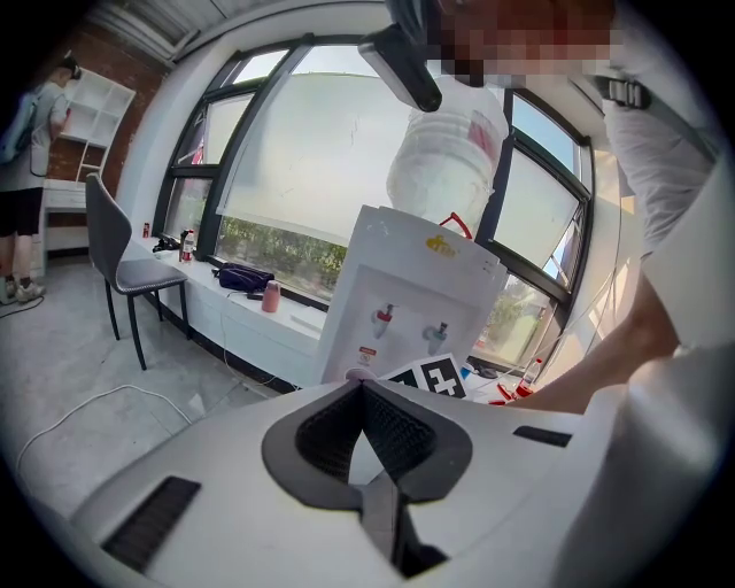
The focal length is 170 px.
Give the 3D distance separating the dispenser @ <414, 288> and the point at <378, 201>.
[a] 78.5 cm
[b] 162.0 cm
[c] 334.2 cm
a

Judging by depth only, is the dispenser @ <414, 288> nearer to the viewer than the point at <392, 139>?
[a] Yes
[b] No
a

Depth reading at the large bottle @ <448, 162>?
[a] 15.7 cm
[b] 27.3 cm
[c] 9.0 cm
b

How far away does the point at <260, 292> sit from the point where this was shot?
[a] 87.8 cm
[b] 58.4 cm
a

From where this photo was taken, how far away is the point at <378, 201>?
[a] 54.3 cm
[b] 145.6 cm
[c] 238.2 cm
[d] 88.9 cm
d

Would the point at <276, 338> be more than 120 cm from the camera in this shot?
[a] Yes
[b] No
b

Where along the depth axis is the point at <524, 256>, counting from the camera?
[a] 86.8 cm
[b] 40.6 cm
a

